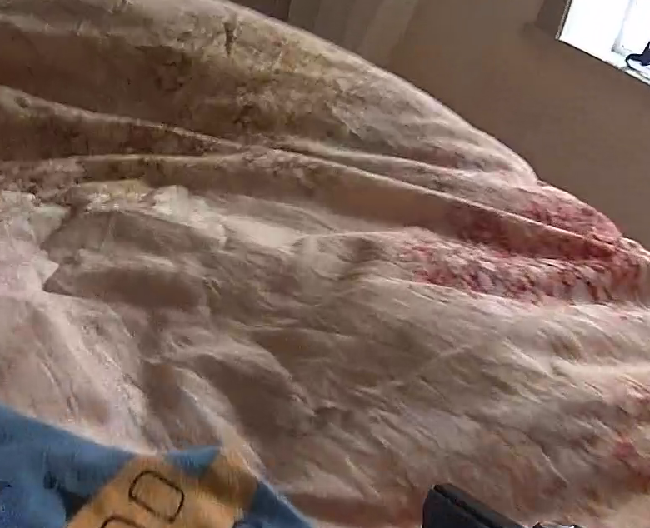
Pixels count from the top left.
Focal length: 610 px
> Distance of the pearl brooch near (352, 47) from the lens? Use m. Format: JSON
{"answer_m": null}
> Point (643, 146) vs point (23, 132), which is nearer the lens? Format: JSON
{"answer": "point (23, 132)"}
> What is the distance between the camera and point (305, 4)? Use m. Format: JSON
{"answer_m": 1.688}
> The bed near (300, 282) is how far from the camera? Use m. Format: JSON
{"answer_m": 0.254}
